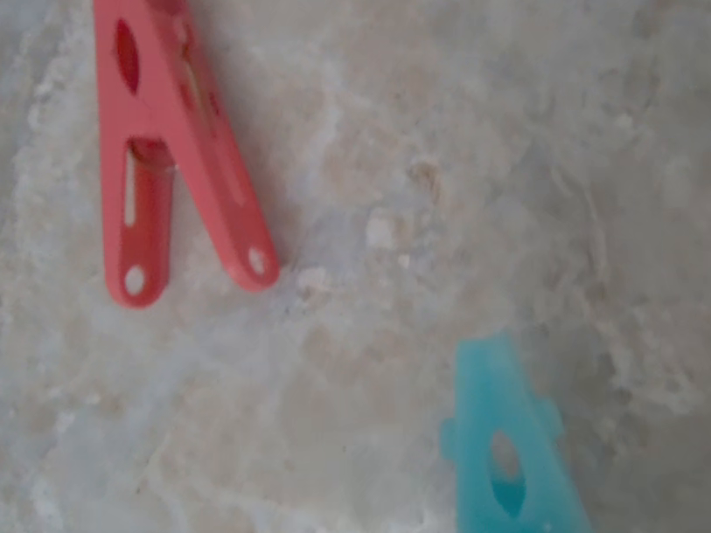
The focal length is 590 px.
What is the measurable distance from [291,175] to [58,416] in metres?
0.077

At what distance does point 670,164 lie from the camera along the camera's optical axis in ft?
0.279

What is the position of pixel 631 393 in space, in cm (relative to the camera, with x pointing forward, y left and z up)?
(9.0, -4.6, -2.0)

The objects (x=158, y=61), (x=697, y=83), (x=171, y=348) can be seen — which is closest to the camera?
(x=697, y=83)

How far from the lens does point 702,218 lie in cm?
8.3

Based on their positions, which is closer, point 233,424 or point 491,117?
point 491,117

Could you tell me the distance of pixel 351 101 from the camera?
0.107 m

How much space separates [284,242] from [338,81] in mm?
29

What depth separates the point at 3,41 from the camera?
138 millimetres

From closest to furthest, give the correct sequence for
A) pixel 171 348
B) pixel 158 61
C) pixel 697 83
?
pixel 697 83
pixel 158 61
pixel 171 348

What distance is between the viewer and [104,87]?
11.3cm

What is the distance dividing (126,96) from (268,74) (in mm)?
24

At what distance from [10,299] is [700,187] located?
0.142m

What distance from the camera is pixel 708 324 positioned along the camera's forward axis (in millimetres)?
84

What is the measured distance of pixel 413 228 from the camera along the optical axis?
104mm

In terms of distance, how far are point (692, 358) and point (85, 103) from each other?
12.3 cm

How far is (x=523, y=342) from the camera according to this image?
3.83 inches

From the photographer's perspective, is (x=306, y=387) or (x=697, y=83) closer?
(x=697, y=83)

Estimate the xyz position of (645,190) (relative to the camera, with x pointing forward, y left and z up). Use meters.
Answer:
(0.087, -0.046, 0.011)

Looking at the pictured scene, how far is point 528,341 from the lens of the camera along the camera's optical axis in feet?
0.318

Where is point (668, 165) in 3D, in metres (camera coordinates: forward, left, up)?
(0.085, -0.049, 0.015)

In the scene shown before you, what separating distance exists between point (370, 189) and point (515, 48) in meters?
0.033

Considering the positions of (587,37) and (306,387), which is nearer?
(587,37)
